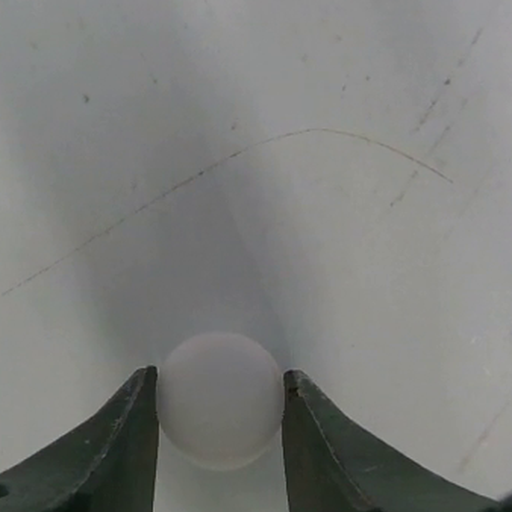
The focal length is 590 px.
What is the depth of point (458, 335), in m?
0.144
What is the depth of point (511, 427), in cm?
14.6
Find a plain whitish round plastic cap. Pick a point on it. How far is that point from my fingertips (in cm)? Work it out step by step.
Where the fingertips would meet: pixel (221, 384), depth ≈ 14.9 cm
Plain whitish round plastic cap: pixel (221, 382), depth ≈ 14.1 cm
Ahead = object depth - fingertip depth = 14.1 - 14.9 = -0.8 cm
Right of the fingertips ≈ 0.0 cm
Down from the fingertips ≈ -0.1 cm
Distance = √(ahead² + right² + down²) = √((-0.8)² + 0.0² + (-0.1)²) = 0.8 cm
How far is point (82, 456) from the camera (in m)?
0.091
